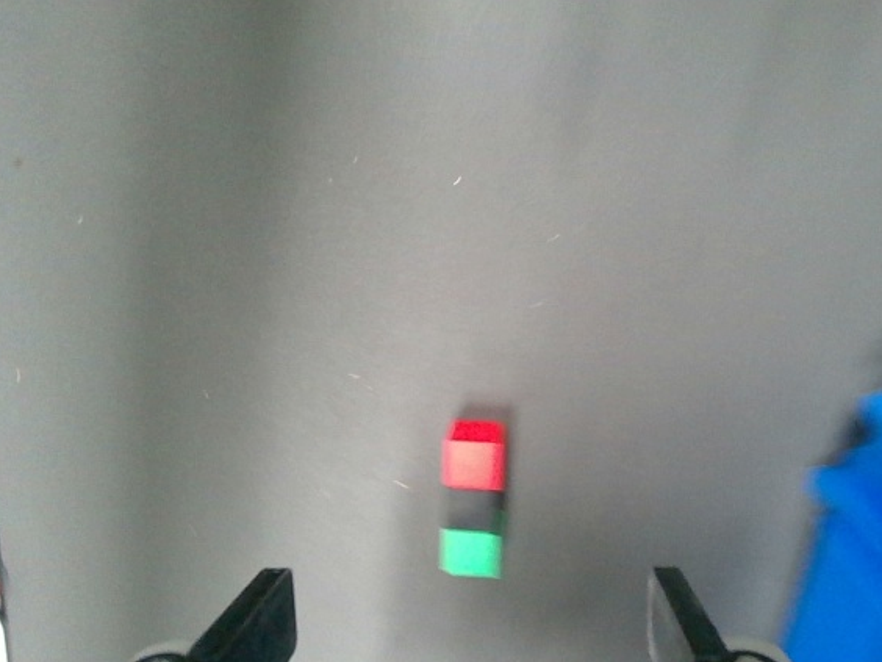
1. Test: the red cube at [473, 460] width greater than 2 centimetres? (Y/N)
Y
2. From where this photo was taken, how far away is the red cube at [473, 460]? Use cm.
39.8 centimetres
